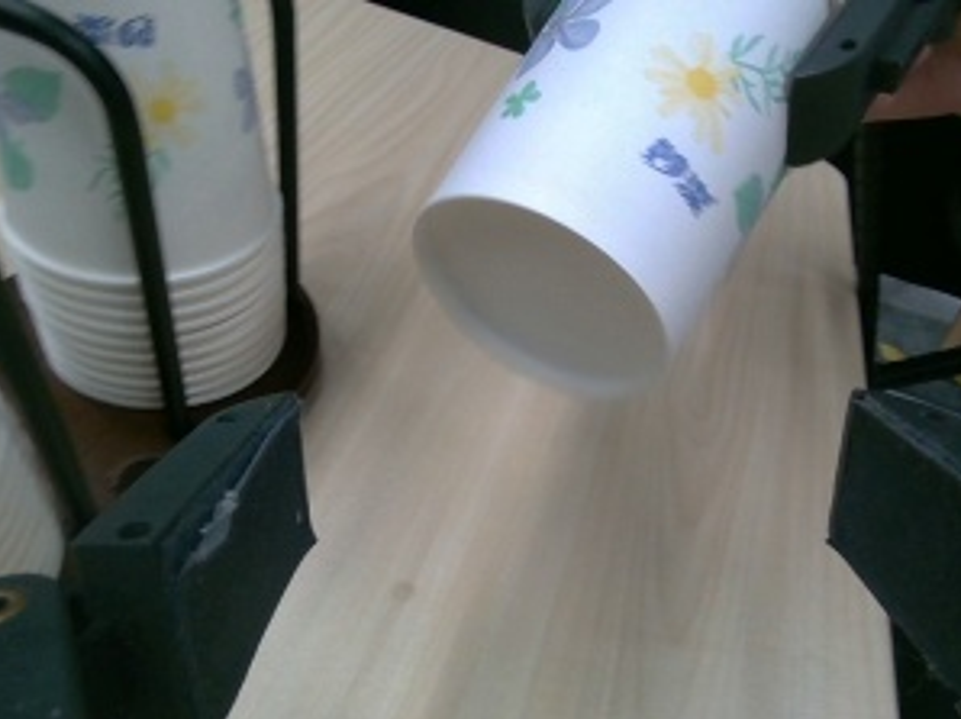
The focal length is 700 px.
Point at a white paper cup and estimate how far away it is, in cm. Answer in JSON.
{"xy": [585, 220], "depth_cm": 11.6}
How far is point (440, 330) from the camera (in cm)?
28.0
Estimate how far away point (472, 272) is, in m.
0.139
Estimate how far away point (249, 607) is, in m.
0.080
